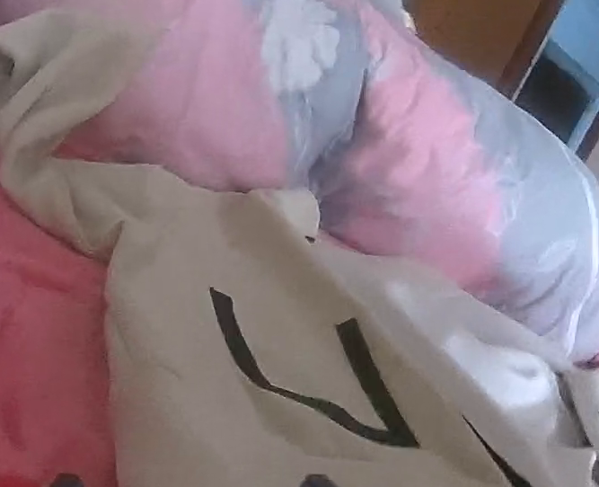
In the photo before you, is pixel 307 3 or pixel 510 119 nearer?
pixel 307 3

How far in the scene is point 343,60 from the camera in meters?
0.727

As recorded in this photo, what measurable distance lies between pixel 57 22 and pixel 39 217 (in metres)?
0.172

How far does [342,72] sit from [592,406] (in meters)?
0.429

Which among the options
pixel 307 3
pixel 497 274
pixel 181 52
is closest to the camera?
pixel 181 52

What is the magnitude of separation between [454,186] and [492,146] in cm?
8.6

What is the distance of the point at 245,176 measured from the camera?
0.707 m

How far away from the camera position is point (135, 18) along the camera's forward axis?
592mm

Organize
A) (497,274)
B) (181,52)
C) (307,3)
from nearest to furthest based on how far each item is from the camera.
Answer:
(181,52), (307,3), (497,274)

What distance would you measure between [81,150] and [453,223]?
1.431ft

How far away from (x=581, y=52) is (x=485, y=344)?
2565 millimetres

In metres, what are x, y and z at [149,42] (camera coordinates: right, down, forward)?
(-0.113, -0.161, 0.508)

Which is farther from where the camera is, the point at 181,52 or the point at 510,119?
the point at 510,119

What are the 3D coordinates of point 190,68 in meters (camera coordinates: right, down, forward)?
(-0.101, -0.171, 0.634)

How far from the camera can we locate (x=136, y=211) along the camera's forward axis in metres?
0.487

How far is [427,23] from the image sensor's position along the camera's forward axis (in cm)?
266.1

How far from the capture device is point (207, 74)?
646 millimetres

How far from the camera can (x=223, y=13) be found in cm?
66.0

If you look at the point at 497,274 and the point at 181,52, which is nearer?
the point at 181,52

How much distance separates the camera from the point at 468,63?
9.427 feet

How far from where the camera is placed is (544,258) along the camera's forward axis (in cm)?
84.0

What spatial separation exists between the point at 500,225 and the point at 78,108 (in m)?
0.532

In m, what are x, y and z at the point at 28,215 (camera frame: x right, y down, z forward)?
(-0.173, -0.021, 0.410)
